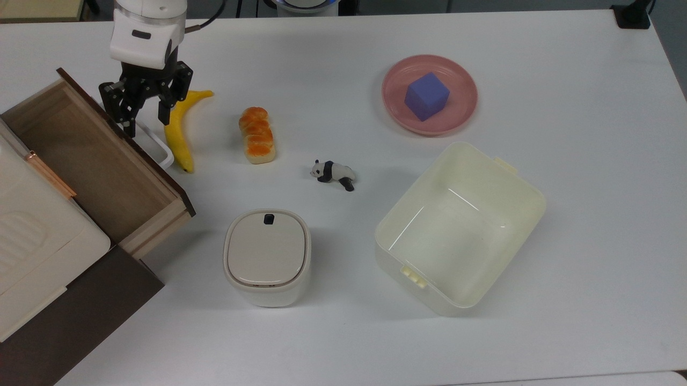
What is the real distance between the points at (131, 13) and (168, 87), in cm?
15.3
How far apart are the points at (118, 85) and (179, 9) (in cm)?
14.9
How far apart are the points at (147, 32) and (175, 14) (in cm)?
4.2
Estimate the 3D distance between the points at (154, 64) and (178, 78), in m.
0.161
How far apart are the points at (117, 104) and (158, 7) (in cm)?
16.8
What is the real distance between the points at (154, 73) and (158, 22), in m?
0.084
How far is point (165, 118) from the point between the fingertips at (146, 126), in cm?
3.2
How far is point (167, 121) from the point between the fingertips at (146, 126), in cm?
3.2
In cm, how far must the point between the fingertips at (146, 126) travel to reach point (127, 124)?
4.8
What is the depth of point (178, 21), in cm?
61.3
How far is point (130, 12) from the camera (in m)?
0.582
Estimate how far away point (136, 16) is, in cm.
58.4
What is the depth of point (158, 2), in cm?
57.8
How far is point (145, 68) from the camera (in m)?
0.648
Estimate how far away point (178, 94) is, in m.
0.763
